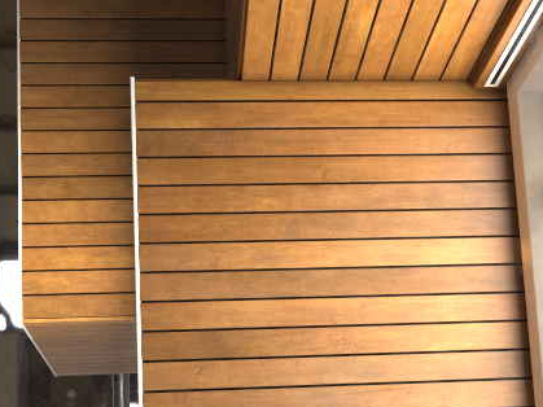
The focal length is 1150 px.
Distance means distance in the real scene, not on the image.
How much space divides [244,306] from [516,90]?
5.24 feet

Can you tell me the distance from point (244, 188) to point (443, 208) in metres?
0.92

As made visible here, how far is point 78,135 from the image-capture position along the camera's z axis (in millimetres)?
6572

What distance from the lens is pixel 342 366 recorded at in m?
5.04

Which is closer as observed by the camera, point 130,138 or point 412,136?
point 412,136

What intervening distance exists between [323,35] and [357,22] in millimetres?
175

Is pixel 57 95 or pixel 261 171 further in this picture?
pixel 57 95

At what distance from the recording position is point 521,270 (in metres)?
5.24

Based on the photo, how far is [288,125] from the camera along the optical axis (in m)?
5.39

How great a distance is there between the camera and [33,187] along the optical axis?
21.2 ft

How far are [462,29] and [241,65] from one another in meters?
1.01

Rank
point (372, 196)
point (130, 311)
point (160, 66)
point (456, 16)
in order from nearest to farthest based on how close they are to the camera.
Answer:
1. point (456, 16)
2. point (372, 196)
3. point (130, 311)
4. point (160, 66)

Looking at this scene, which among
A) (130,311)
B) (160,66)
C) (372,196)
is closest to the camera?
(372,196)

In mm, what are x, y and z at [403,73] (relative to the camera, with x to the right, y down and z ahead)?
(615, -597, 5433)

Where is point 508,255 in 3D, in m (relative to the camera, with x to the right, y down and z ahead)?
(1.09, 0.24, 5.26)

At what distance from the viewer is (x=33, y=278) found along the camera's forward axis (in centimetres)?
629

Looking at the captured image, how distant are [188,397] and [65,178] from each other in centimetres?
197

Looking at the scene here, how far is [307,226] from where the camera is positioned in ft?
17.2

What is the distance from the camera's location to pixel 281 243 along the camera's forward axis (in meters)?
5.21

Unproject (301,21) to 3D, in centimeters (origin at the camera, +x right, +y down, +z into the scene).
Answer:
(13, -75, 493)

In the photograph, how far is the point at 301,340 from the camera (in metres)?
5.07

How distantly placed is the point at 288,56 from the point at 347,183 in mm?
627

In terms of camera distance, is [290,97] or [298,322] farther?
[290,97]
